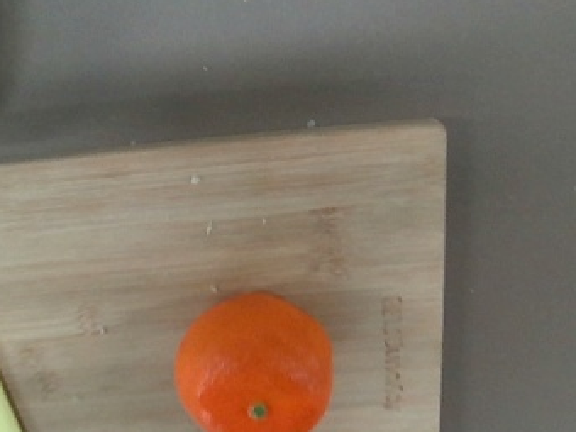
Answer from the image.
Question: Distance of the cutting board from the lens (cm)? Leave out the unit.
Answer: 31.8

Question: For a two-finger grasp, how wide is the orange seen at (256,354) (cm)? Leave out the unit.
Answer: 7.1

